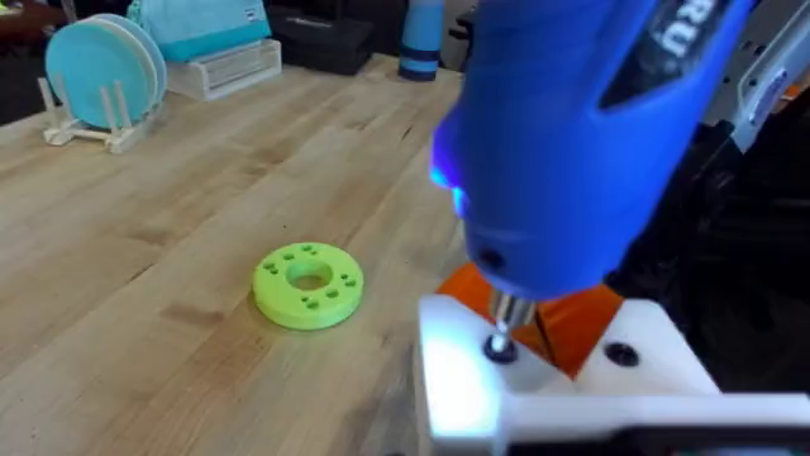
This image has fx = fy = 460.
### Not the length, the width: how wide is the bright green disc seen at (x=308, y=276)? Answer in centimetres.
approximately 8.5 cm

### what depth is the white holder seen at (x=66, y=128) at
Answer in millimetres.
approximately 530 mm

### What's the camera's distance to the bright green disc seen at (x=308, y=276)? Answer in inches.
approximately 15.7 in

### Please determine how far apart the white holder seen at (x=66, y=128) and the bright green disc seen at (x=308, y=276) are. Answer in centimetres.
approximately 36.8 cm

